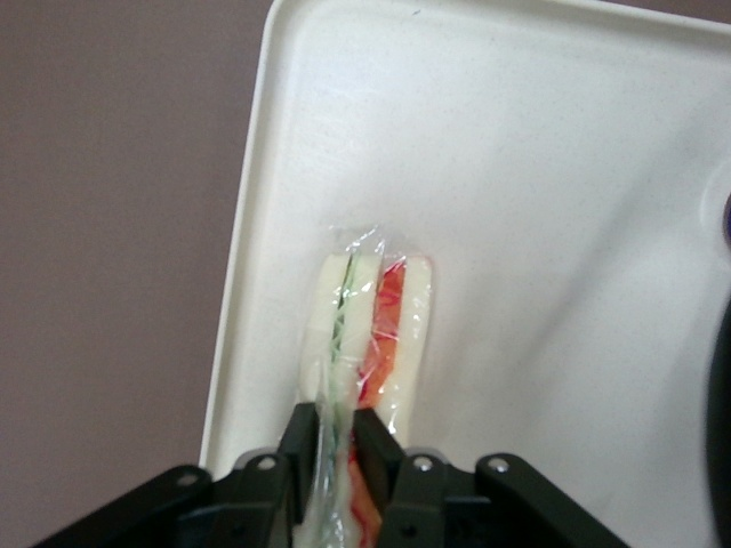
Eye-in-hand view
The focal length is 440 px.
Q1. Looking at this photo, what's the depth of pixel (x=432, y=184)? Reply in plain English.
A1. Pixel (x=432, y=184) sits about 19.1 centimetres away.

Q2. From where this photo was taken, how far away is pixel (x=548, y=130)? Reply in plain English.
A2. Estimated at 18.5 centimetres.

Q3. How far is pixel (x=321, y=223) from where the picture was taken? Reply in plain English.
A3. It's about 19.8 centimetres away.

Q4. what is distance of pixel (x=434, y=384) to the camera
Reply in plain English.
A4. Pixel (x=434, y=384) sits about 20.5 centimetres away.

Q5. How far is pixel (x=18, y=276) to pixel (x=24, y=226)? Reply in plain English.
A5. Looks like 2.6 centimetres.

